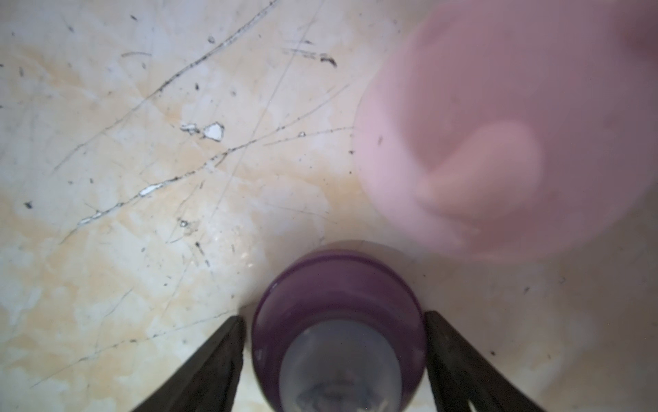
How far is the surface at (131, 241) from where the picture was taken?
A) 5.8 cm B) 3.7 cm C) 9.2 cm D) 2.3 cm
C) 9.2 cm

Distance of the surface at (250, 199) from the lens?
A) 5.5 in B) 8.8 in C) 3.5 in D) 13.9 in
C) 3.5 in

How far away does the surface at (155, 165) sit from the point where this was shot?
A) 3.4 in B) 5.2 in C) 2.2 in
A) 3.4 in

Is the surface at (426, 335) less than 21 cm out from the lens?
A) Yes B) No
A) Yes

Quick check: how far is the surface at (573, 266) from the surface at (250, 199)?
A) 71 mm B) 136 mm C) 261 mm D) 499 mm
B) 136 mm

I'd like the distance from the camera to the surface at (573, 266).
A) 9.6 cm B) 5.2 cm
A) 9.6 cm

